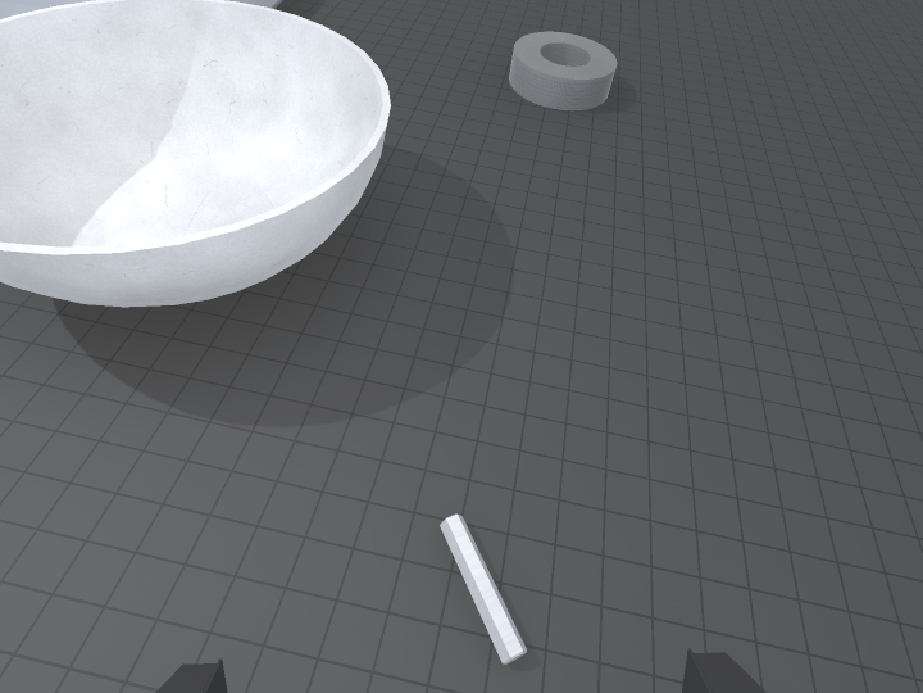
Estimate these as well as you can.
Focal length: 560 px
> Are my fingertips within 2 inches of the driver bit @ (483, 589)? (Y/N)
Y
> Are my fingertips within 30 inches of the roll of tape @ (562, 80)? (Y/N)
Y
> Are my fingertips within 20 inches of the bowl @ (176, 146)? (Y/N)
Y
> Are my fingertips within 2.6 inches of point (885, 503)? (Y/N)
N
